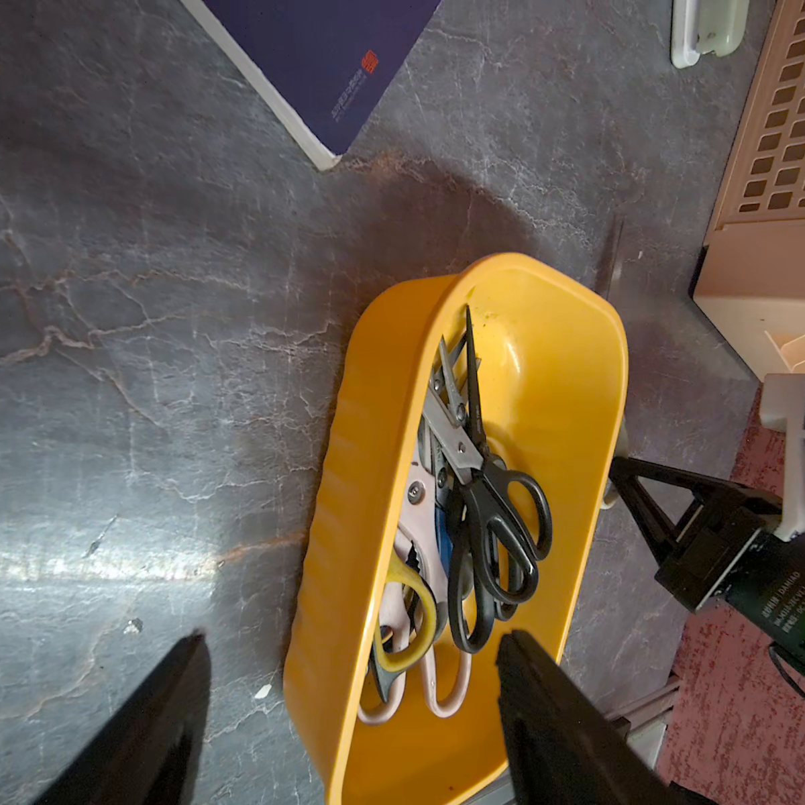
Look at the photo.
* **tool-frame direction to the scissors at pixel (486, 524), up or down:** down
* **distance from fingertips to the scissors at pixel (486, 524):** 16 cm
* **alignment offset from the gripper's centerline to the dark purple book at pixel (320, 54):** left: 1 cm; up: 12 cm
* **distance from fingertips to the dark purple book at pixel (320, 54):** 18 cm
